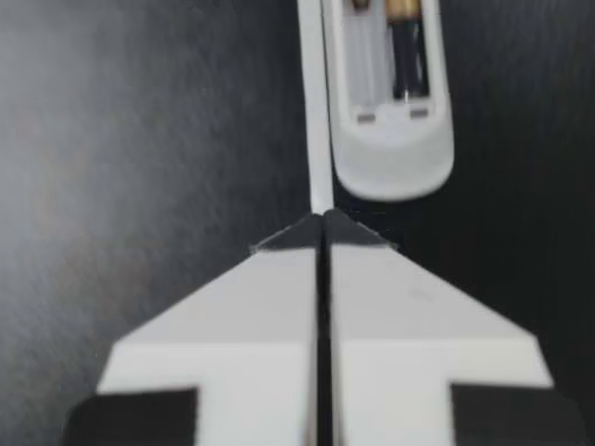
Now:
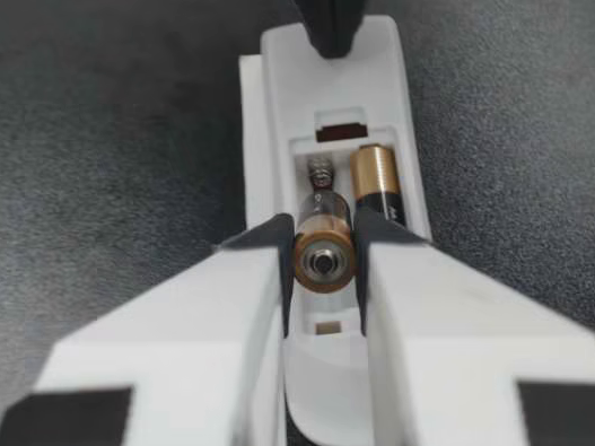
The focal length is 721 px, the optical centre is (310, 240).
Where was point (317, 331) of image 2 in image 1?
[358, 121]
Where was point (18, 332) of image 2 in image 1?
[136, 116]
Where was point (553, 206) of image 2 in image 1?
[538, 16]
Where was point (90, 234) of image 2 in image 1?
[179, 38]
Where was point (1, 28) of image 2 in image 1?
out of view
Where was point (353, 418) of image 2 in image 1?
[383, 179]
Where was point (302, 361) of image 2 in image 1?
[348, 142]
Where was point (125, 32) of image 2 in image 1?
out of view
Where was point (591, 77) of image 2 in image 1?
out of view
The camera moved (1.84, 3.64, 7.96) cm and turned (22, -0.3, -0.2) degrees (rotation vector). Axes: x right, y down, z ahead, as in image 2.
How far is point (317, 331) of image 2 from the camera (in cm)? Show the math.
Same point in image 1: (358, 121)
Lens distortion: small
Corrected for the turn = (358, 121) rotated by (-22, 0.3, 0.2) degrees = (362, 402)
Parallax in y = 402 − 331 = 71 px
Pixels from centre = 402 − 240 = 162 px
Depth = (focal length × move down − pixels from centre × move ahead) / parallax = (721 × 3.64 − 162 × 7.96) / 71 = (2624.44 − 1289.52) / 71 = 1334.92 / 71 = 18.8 cm
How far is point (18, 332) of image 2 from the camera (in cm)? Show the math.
Same point in image 1: (136, 116)
Lens distortion: small
Corrected for the turn = (136, 116) rotated by (-22, 0.3, 0.2) degrees = (139, 396)
Parallax in x = 139 − 18 = 121 px
Pixels from centre = 139 − 310 = -171 px
Depth = (focal length × move right − pixels from centre × move ahead) / parallax = (721 × 1.84 − (-171) × 7.96) / 121 = (1326.64 − (-1361.16)) / 121 = 2687.8 / 121 = 22.2 cm
